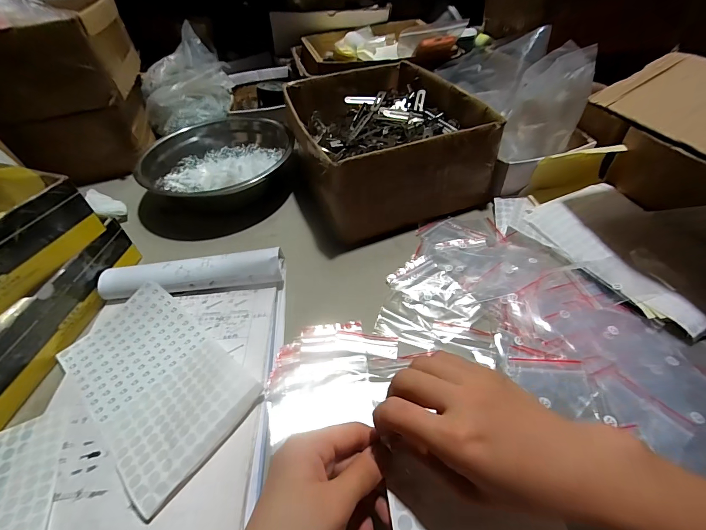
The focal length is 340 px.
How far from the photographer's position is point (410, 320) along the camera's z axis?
15.35 inches

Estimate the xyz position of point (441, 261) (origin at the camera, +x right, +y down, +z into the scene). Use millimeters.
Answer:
(115, -4, 449)

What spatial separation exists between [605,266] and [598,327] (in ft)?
0.32

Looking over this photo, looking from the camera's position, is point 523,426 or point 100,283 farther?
point 100,283

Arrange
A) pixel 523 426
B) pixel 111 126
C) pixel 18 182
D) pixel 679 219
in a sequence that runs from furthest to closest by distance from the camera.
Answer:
pixel 111 126 → pixel 679 219 → pixel 18 182 → pixel 523 426

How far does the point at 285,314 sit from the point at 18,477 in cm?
26.6

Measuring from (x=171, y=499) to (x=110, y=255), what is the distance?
302mm

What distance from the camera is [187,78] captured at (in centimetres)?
70.2

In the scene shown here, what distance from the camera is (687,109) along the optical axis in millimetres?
352

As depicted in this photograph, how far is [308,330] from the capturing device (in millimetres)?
378

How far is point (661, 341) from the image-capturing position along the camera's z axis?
35.1 centimetres

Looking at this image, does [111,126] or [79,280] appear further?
[111,126]

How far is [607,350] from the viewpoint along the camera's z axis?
13.46 inches

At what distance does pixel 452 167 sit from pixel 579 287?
0.706 ft

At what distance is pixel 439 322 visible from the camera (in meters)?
0.39

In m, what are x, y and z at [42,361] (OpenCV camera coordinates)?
(-0.327, 0.102, 0.362)

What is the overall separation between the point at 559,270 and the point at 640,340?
0.10 m

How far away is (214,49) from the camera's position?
772mm

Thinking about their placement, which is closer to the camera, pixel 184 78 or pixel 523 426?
pixel 523 426

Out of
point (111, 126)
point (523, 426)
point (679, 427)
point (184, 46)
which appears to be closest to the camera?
point (523, 426)

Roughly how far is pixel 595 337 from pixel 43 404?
0.56m

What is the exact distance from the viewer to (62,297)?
378 millimetres

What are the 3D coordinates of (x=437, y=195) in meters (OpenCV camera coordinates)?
(0.119, -0.099, 0.485)
